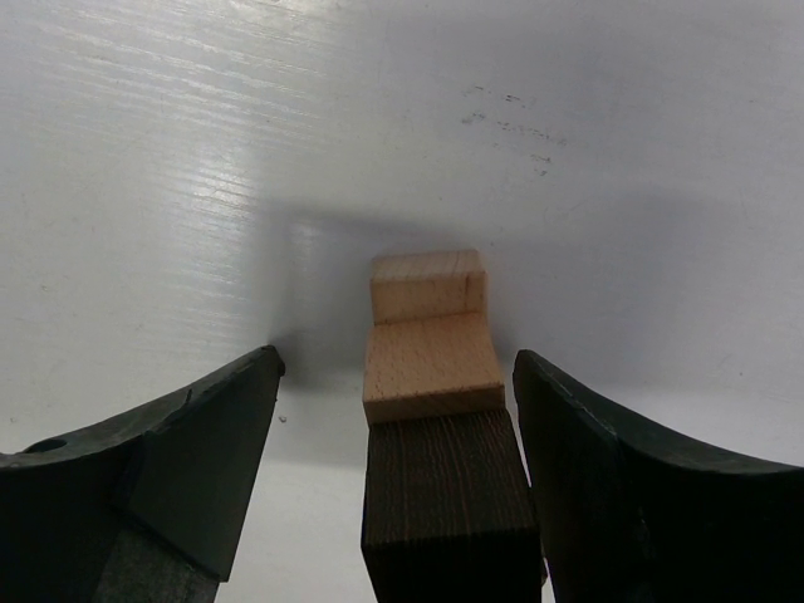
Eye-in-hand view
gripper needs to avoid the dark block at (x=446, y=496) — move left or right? left
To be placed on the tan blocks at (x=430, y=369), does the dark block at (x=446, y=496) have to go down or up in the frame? up
